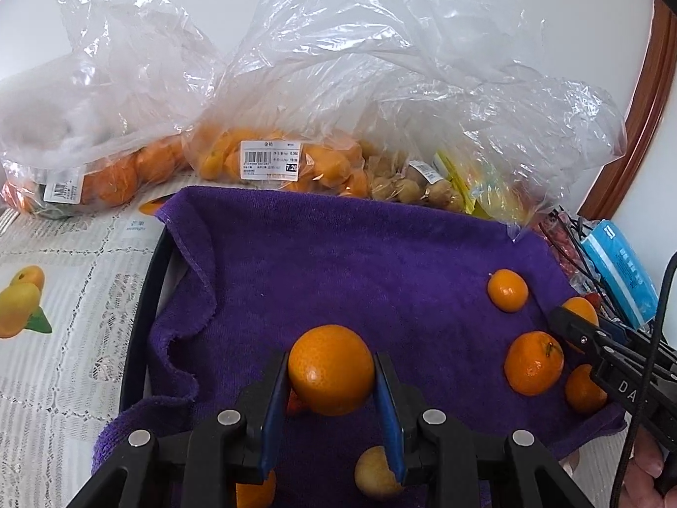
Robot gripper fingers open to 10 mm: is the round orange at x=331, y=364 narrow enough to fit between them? No.
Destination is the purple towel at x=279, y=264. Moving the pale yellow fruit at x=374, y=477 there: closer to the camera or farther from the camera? Farther.
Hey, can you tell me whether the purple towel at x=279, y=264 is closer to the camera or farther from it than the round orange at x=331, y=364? Farther.
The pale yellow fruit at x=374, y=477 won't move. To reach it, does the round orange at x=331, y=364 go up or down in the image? Down.
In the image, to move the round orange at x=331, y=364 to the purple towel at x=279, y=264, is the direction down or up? Up.
